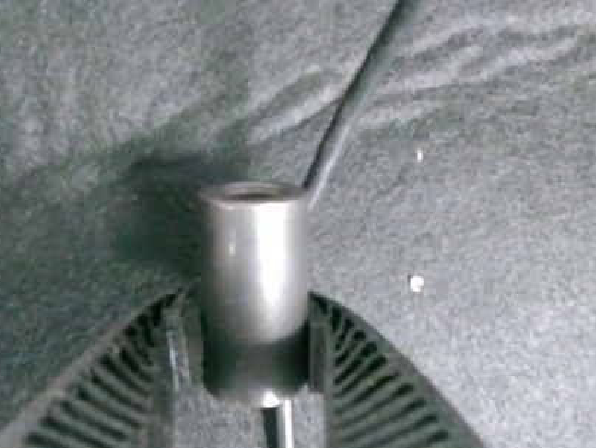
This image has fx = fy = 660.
Identify whichever of the black sleeve at (x=253, y=256) and the spot at (x=237, y=96) lies farther from the camera. Answer in a sentence.

That would be the spot at (x=237, y=96).

Which one is farther, camera-wise: the spot at (x=99, y=156) or the spot at (x=257, y=262)? Answer in a sentence.

That's the spot at (x=99, y=156).

What's the camera depth reading for the spot at (x=444, y=212)? Tell me briefly.

Roughly 0.152 m.

Okay, the spot at (x=391, y=88) versus the spot at (x=240, y=347): which one's closer to the camera? Tell me briefly.

the spot at (x=240, y=347)

